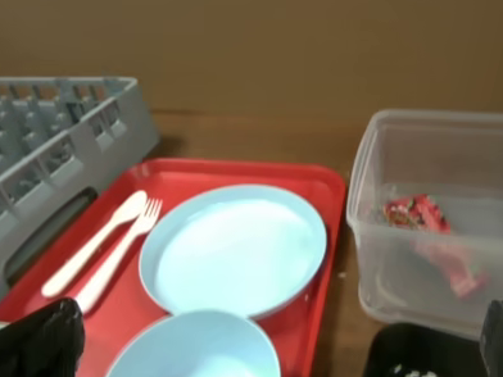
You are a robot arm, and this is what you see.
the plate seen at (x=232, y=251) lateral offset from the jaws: Left 52 millimetres
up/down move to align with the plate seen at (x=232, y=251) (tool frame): Down 183 millimetres
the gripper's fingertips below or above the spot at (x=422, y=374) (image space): Above
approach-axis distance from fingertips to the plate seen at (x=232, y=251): 277 millimetres
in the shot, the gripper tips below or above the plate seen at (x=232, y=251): Below
